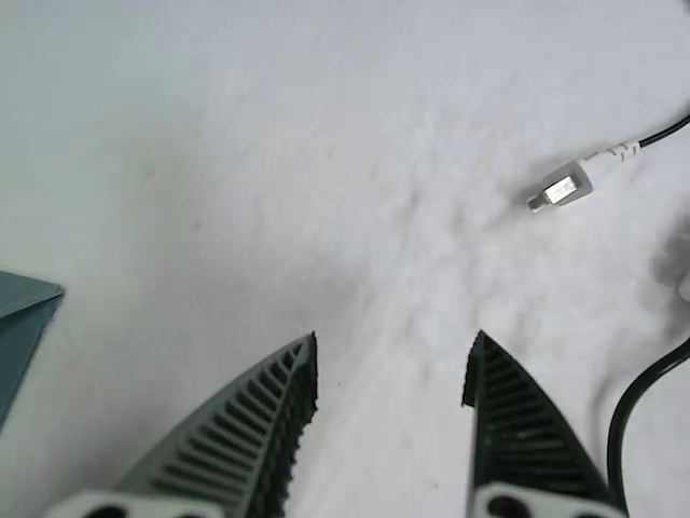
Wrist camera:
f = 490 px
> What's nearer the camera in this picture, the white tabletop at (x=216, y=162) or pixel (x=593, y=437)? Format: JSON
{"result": "pixel (x=593, y=437)"}
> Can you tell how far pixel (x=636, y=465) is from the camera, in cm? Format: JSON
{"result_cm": 15.2}
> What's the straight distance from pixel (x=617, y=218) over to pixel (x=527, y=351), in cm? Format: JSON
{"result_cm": 5.9}
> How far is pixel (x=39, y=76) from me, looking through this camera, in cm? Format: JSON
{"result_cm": 20.3}
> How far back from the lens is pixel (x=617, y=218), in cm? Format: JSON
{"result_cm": 17.5}
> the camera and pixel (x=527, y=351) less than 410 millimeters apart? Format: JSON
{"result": true}
